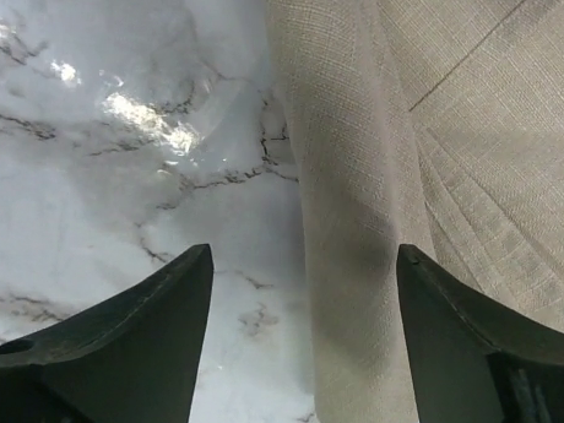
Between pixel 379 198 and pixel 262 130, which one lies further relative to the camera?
pixel 262 130

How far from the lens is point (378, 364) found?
171 millimetres

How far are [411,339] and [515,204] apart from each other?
0.090m

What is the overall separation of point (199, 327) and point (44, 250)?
0.098 meters

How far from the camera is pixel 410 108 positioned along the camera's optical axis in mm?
174

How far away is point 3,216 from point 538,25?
8.42 inches

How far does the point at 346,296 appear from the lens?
0.166m

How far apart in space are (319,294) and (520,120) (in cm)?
10.0

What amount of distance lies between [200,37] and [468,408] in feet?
0.471

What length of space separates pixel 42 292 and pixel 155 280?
0.113 metres

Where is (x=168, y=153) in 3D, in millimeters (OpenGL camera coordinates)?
(-42, 22, -184)

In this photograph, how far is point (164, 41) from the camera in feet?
0.557

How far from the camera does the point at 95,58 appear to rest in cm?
17.3

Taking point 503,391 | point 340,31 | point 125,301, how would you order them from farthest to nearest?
point 340,31 → point 125,301 → point 503,391

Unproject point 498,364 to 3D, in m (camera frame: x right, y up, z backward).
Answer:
(0.029, -0.021, -0.063)

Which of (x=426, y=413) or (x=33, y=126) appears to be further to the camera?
(x=33, y=126)

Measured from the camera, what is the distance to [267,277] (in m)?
0.201

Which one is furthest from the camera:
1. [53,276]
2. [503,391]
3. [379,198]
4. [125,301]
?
[53,276]

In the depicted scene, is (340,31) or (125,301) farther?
(340,31)

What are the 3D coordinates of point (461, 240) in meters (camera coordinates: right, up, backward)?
(0.073, -0.012, -0.192)

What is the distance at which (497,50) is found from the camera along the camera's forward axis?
165 mm

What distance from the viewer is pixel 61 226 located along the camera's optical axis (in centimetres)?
19.6

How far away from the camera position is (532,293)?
7.83 inches
